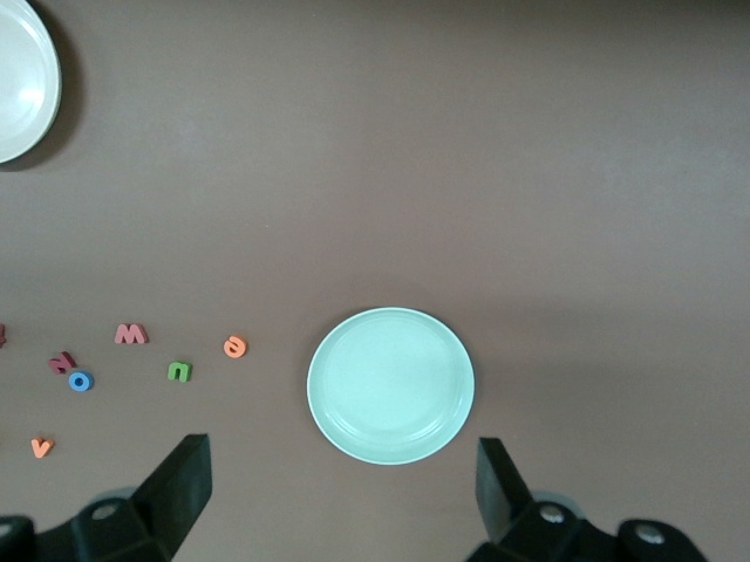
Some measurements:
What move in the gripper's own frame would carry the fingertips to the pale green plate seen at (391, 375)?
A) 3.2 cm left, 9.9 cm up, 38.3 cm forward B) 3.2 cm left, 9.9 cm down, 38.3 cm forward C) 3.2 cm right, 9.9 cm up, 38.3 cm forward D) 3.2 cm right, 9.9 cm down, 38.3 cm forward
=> D
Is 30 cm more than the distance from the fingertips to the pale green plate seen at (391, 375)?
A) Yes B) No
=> B
